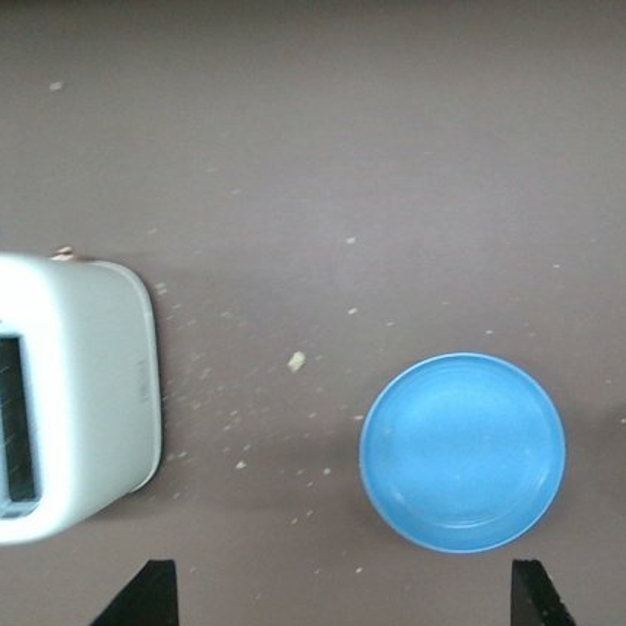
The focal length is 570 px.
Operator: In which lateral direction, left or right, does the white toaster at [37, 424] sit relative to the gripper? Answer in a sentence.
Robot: To line up with the white toaster at [37, 424], the gripper must shift left.
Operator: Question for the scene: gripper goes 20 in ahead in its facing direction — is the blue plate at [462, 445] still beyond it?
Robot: no
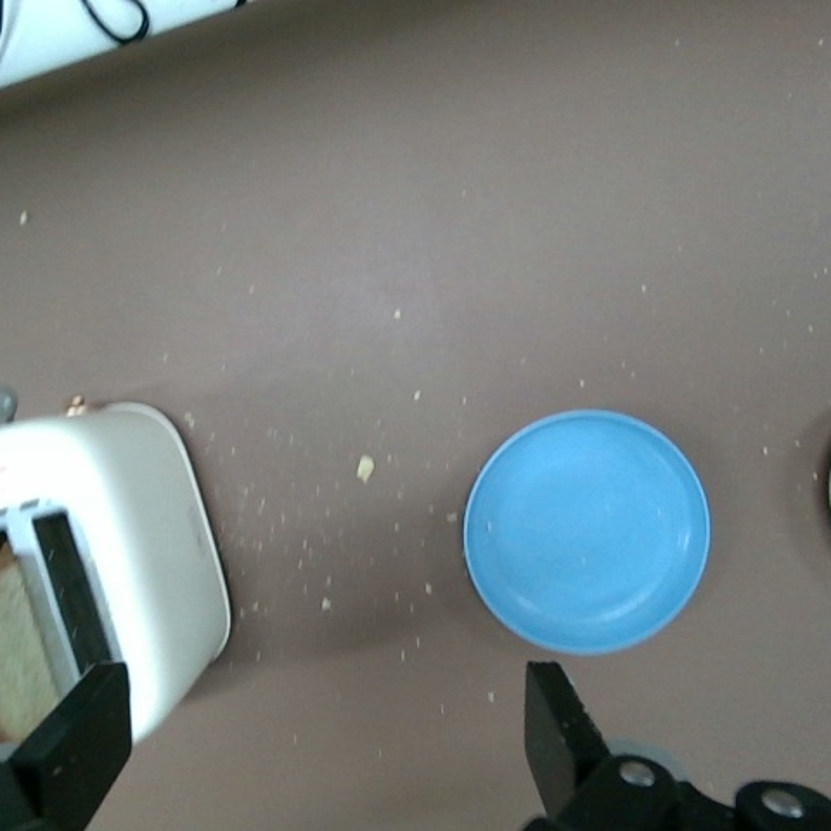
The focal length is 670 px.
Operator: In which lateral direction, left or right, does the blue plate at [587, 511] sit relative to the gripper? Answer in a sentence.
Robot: To line up with the blue plate at [587, 511], the gripper must shift right.
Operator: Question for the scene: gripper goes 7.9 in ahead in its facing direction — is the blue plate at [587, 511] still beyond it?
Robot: yes
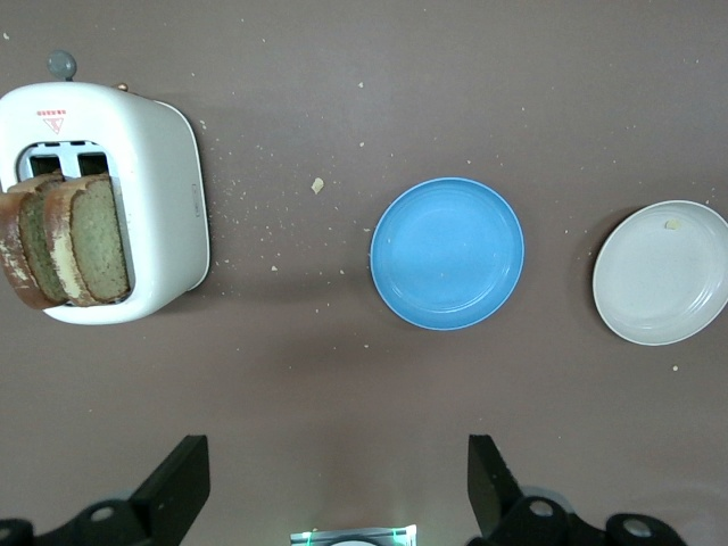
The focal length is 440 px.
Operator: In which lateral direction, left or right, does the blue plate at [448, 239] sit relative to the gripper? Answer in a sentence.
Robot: To line up with the blue plate at [448, 239], the gripper must shift right.
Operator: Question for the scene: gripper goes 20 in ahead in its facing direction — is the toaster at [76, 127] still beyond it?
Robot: no
